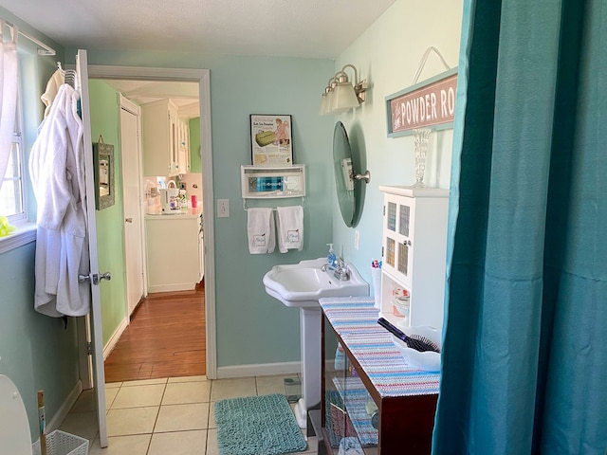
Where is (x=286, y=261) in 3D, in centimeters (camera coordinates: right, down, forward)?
(-12, 24, 329)

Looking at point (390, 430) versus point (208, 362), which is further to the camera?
point (208, 362)

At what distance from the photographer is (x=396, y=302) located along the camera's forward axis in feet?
5.90

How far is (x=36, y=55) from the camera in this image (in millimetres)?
2471

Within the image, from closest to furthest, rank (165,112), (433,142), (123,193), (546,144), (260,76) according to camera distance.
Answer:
(546,144)
(433,142)
(260,76)
(123,193)
(165,112)

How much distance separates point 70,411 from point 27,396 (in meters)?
0.64

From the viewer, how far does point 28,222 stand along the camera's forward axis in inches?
100

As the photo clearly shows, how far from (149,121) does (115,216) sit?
66.6 inches

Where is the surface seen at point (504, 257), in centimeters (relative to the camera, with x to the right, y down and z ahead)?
(33, 5, 76)

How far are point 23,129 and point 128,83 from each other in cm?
182

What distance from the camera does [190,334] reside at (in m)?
4.12

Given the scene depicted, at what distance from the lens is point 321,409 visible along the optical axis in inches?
93.2

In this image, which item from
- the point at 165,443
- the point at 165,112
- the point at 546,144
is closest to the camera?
the point at 546,144

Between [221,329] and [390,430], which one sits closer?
[390,430]

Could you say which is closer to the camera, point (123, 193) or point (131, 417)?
point (131, 417)

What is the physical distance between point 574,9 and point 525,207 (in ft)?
1.11

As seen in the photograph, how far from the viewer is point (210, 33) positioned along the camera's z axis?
2590 mm

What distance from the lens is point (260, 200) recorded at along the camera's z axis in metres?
3.18

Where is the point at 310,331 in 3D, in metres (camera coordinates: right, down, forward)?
(0.04, 0.58, 2.57)

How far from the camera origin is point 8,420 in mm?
1590

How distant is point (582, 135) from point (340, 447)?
1.65m

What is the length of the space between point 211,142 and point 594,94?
260cm

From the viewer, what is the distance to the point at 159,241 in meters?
5.29
